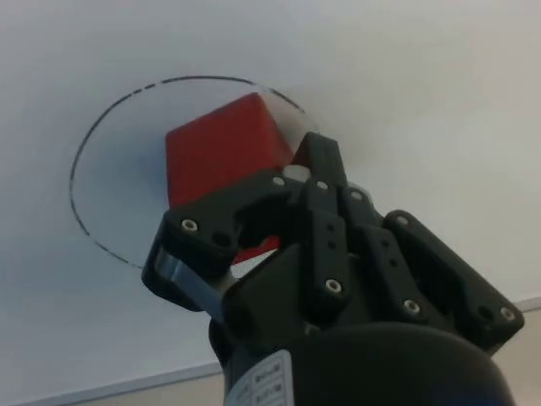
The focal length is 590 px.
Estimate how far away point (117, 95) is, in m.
0.261
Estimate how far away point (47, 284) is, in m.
0.361
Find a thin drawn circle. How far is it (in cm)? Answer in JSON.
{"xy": [114, 165], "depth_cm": 29.3}
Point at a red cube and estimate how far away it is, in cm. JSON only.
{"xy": [222, 151], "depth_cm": 25.2}
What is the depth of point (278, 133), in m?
0.279
